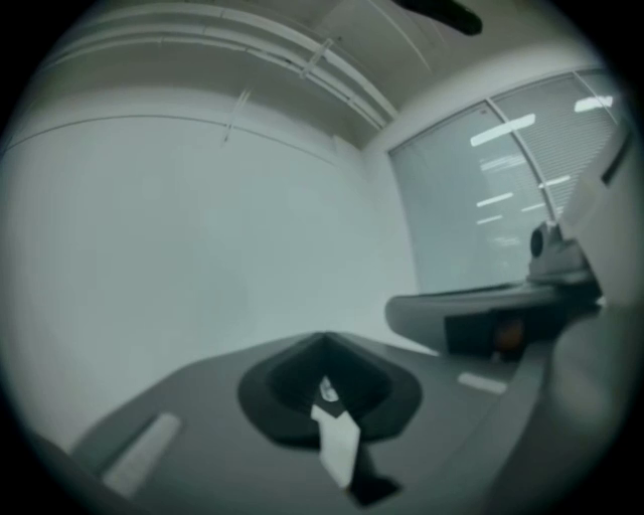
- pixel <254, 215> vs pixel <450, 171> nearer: pixel <254, 215>
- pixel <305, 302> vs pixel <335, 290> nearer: pixel <305, 302>
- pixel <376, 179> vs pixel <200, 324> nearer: pixel <200, 324>
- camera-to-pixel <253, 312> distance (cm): 63
